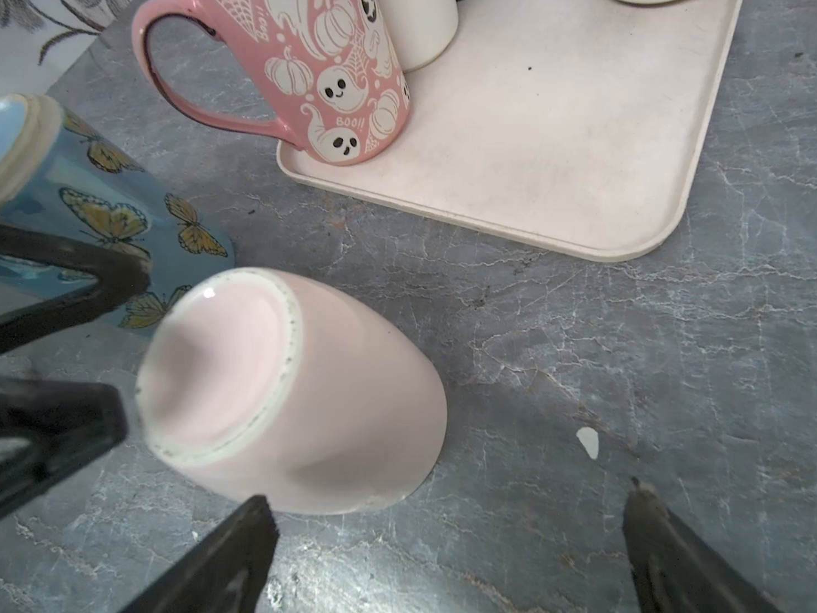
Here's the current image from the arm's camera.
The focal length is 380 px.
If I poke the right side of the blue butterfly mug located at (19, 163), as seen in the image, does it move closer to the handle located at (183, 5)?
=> no
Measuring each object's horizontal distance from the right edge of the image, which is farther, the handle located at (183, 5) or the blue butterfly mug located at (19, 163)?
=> the blue butterfly mug
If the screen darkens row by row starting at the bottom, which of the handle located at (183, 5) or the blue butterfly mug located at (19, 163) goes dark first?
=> the blue butterfly mug
